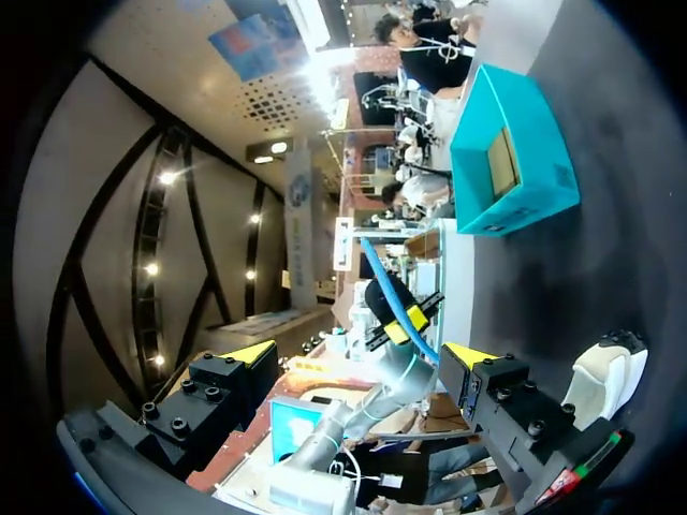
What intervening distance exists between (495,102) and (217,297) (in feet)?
21.461

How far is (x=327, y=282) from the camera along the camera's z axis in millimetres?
7320

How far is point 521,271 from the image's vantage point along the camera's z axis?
0.457 m

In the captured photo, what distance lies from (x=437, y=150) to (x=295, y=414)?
4735mm

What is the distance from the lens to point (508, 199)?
0.985 feet

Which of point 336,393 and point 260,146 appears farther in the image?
point 260,146

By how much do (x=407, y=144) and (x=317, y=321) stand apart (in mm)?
5585

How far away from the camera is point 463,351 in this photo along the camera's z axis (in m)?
0.097

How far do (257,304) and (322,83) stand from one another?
21.939 feet

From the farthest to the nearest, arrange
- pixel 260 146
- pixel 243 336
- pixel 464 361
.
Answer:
pixel 260 146
pixel 243 336
pixel 464 361

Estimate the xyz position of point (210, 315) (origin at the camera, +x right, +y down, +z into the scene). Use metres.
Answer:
(-3.931, 1.384, 4.955)

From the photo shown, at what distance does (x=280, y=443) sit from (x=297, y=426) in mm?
235

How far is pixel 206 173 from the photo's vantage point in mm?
4617

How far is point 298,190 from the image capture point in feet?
20.777

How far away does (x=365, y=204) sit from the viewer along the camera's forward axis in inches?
269.20

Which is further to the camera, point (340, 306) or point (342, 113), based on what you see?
point (340, 306)

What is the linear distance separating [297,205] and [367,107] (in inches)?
138.41

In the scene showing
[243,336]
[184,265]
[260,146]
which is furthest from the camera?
[260,146]

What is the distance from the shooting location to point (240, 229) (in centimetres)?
595.4

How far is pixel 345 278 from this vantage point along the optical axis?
23.199ft

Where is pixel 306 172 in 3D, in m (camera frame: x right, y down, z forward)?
(-1.536, -2.674, 6.094)

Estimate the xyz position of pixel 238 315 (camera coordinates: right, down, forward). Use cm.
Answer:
(-359.7, 156.0, 595.8)
